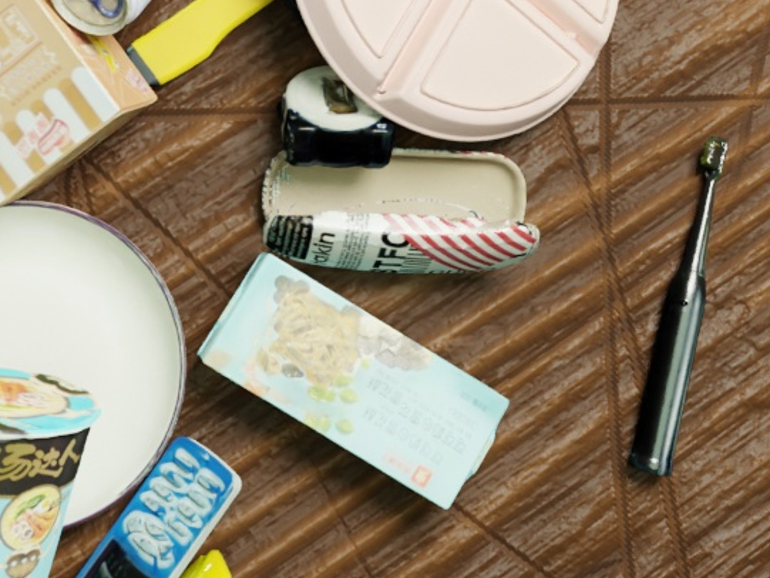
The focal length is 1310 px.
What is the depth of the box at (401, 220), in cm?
78.4
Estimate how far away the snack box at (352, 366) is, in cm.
77.7
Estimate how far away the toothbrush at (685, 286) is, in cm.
81.5
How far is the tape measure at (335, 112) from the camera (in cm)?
77.8
